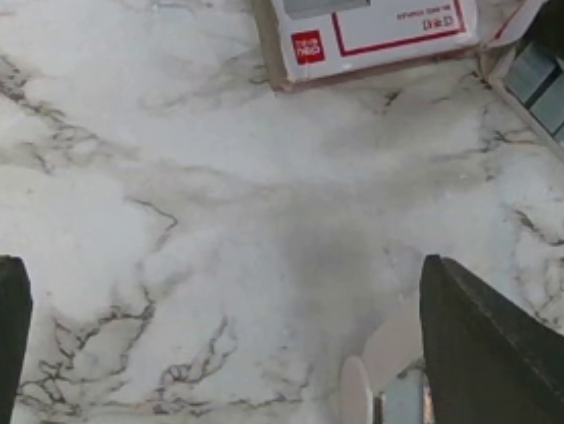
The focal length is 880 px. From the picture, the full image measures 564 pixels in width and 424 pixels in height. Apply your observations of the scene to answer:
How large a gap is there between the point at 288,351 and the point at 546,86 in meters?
0.13

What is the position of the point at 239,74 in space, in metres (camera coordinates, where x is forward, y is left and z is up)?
(0.283, 0.014, 0.044)

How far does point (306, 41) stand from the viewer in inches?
10.73

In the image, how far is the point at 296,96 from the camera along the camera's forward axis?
0.29 metres

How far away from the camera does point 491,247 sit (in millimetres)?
304

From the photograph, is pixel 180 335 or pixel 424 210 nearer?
pixel 180 335

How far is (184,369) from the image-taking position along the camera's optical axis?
0.28 metres

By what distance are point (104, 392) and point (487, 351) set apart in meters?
0.19

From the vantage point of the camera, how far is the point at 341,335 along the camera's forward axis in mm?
290

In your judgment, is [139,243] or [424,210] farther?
[424,210]

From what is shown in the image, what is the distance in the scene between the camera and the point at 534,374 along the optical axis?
94 mm

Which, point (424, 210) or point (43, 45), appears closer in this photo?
point (43, 45)

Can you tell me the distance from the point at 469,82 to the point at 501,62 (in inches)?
0.57

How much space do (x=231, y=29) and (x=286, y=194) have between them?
0.184ft

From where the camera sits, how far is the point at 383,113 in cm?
29.5

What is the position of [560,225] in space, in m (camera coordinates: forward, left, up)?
(0.310, -0.097, -0.004)

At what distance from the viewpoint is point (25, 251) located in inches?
10.49

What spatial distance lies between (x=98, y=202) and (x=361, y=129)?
3.50 inches

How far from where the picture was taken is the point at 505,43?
30.6cm

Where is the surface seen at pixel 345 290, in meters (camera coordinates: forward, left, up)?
(0.291, -0.020, -0.025)

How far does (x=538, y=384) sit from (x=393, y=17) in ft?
0.67
